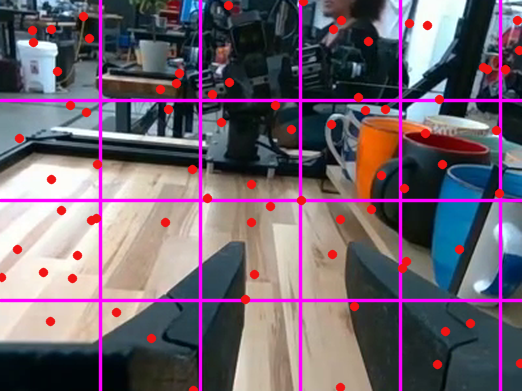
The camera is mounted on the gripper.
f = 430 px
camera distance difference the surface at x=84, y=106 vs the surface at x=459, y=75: 3.69 metres.
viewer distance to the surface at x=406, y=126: 0.53 metres.
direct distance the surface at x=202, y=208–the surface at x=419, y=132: 0.30 metres.
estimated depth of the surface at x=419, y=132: 0.47 metres.
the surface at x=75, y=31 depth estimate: 4.94 metres.
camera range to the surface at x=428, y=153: 0.41 metres.
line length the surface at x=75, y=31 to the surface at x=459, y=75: 5.23 metres.
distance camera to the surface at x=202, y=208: 0.59 metres.
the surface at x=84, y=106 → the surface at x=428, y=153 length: 4.53 metres.
